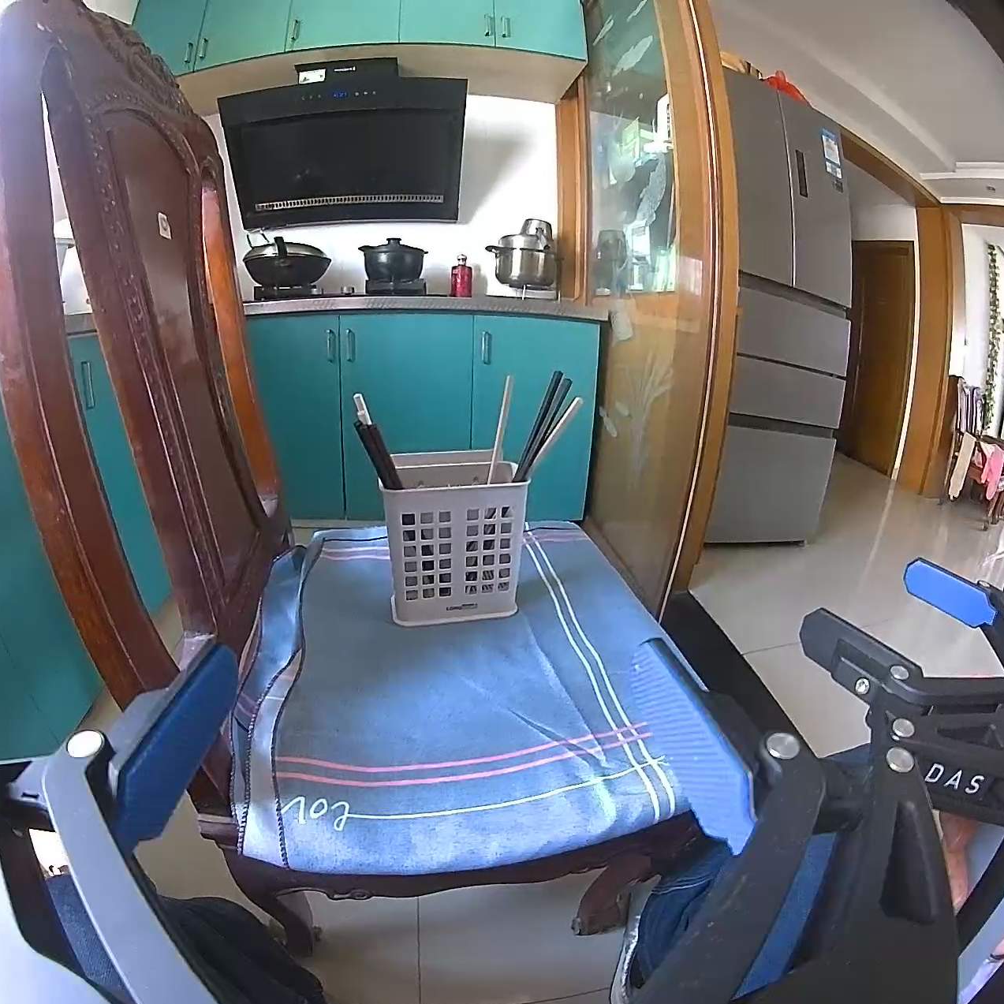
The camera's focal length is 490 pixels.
Measure the width of the white basket located at (454, 528) from the image. -> ~13.5 cm
The cloth located at (389, 749) and the white basket located at (454, 528): which one is nearer to the camera? -> the cloth
